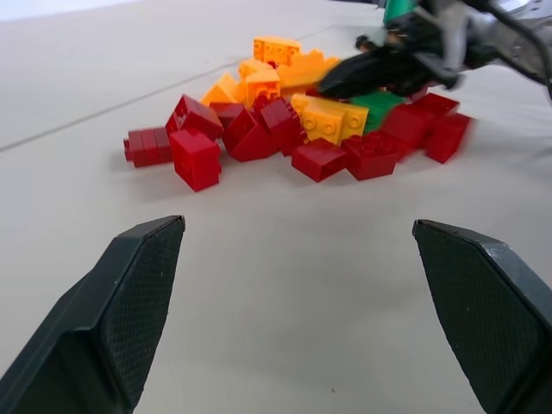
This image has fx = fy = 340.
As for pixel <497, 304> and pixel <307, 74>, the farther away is pixel <307, 74>.
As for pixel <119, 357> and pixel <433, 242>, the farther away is pixel <433, 242>.
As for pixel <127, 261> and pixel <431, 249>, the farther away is pixel <431, 249>.
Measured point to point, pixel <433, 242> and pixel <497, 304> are 2.9 centimeters apart.
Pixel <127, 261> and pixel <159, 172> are 19.6 centimeters apart.
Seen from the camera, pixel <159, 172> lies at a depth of 25.1 centimeters.
